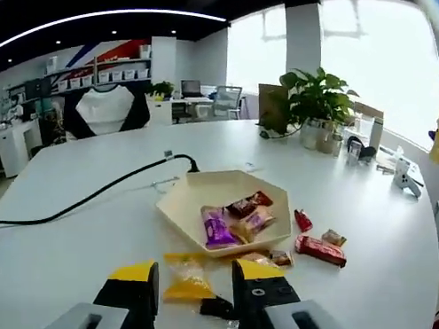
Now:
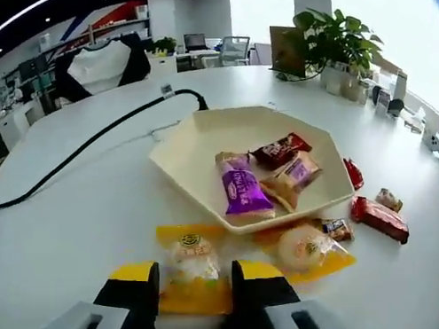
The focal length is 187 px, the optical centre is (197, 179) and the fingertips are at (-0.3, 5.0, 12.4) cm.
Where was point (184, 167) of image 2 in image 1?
[179, 214]
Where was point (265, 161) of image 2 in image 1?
[235, 213]
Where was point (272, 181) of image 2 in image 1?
[237, 226]
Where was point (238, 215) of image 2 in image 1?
[213, 246]
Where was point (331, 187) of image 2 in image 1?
[278, 230]
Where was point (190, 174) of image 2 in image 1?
[183, 219]
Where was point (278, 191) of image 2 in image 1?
[240, 233]
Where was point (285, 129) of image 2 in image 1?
[253, 189]
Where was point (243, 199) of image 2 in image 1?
[216, 237]
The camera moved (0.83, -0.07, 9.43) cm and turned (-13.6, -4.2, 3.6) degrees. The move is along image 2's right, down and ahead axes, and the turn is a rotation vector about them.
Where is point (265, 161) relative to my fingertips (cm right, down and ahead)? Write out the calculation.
Same point in image 1: (235, 213)
Lens distortion: too large to triangulate
Depth: about 18.7 cm
Right of the camera: about 7.2 cm
Down from the camera: about -1.8 cm
From the fingertips = (right, down, depth) - fingertips = (7.2, -1.8, 18.7) - (-0.3, 5.0, 12.4) = (7.5, -6.8, 6.3) cm
Between the fingers? no
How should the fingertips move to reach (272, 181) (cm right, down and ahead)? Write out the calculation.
Same point in image 1: (237, 226)
Lens distortion: too large to triangulate
Depth: about 15.5 cm
Right of the camera: about 6.6 cm
Down from the camera: about 0.2 cm
From the fingertips = (right, down, depth) - fingertips = (6.6, 0.2, 15.5) - (-0.3, 5.0, 12.4) = (6.9, -4.8, 3.1) cm
Between the fingers? no
